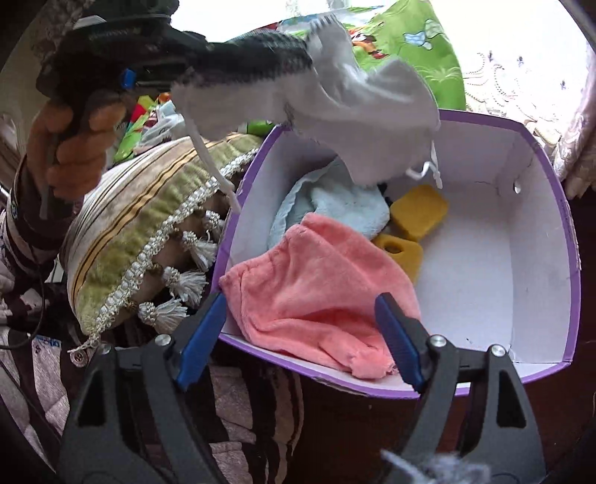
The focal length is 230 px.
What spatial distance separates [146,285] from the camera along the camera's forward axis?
162mm

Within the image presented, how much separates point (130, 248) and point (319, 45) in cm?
21.1

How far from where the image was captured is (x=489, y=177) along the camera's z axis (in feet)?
0.770

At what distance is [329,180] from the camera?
0.924ft

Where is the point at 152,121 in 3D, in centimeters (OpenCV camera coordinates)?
(-29.3, -21.8, 34.4)

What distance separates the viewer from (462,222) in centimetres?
23.6

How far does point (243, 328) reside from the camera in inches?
7.23

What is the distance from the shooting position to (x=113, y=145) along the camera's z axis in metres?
0.606

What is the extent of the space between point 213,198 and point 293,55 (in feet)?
0.492

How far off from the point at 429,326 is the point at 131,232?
30.3 cm

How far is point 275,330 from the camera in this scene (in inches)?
7.26

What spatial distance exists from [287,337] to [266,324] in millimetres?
22

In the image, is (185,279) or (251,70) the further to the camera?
(185,279)

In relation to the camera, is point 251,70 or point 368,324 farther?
point 368,324

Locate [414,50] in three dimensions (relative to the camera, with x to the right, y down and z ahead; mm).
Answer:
(172, -274, 233)

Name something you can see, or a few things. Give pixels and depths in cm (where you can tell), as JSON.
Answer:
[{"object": "purple box", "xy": [539, 192]}, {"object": "coral-pink towel", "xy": [316, 290], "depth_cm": 19.5}, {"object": "striped cushion", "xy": [138, 223], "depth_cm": 16.0}, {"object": "pale blue towel", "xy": [335, 200], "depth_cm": 26.8}]

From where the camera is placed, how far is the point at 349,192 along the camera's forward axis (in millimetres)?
267

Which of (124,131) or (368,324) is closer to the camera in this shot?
(368,324)
